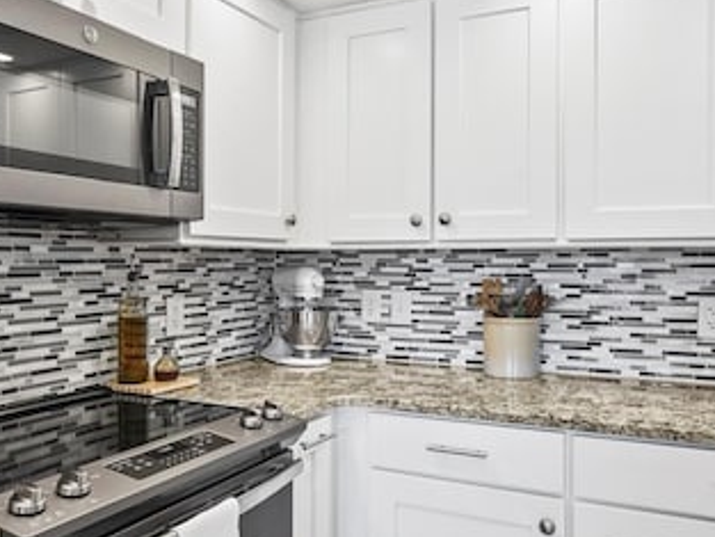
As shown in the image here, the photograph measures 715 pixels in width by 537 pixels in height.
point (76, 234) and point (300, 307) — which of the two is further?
point (300, 307)

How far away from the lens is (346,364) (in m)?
2.49

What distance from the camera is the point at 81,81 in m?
1.44

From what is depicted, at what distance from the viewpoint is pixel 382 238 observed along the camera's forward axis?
2.26 metres

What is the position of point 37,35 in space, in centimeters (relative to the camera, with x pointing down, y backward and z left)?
(-46, -133, 63)

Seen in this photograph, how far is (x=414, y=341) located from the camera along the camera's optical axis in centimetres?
250

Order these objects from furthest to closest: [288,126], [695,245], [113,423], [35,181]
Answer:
[288,126], [695,245], [113,423], [35,181]

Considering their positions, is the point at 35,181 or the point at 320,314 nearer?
the point at 35,181

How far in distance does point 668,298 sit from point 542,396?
0.58m

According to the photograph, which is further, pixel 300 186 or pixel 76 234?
pixel 300 186

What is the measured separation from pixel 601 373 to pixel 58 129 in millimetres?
1739

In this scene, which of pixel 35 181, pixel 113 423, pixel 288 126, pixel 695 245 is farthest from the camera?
pixel 288 126

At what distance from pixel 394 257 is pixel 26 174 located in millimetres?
1465

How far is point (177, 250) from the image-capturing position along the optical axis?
2.24 m

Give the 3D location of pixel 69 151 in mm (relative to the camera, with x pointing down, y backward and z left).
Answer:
(-242, -1407, 596)

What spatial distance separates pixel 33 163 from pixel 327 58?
4.13 feet

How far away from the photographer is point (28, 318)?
1.74 meters

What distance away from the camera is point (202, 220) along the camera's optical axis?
6.16ft

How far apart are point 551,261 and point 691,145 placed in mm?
592

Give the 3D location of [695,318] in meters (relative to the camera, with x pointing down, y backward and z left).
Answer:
(0.15, -2.11, -1.03)

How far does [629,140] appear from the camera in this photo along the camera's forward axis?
6.31 ft

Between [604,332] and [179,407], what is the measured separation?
1.34 metres

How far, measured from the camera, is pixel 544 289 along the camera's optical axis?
230 cm
